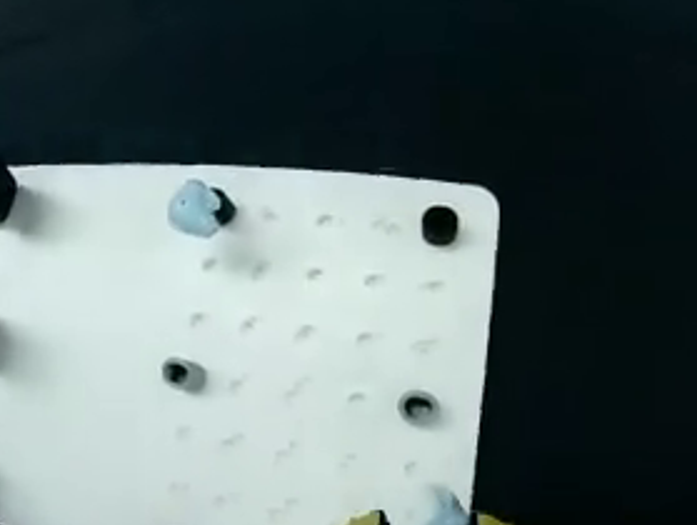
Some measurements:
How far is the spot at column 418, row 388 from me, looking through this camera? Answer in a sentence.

Looking through the camera, the spot at column 418, row 388 is about 0.165 metres away.

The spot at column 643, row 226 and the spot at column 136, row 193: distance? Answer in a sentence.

distance from the spot at column 643, row 226 to the spot at column 136, row 193 is roughly 0.199 metres

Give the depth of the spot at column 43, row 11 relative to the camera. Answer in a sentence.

Looking through the camera, the spot at column 43, row 11 is about 0.270 metres away.

